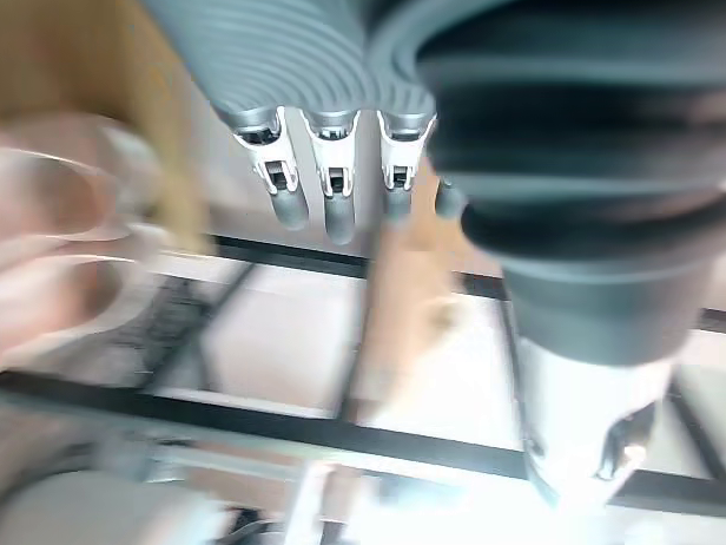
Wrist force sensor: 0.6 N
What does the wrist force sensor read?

The wrist force sensor reads 0.6 N.

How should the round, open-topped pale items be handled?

Gently, keeping them upright

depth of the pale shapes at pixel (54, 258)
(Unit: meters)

0.300

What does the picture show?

A grey and white robot hand hangs over a blurry scene with a dark-barred frame, pale round open-topped items on the left and a bright glare at the bottom.

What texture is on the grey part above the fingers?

Curved, wavy ridges

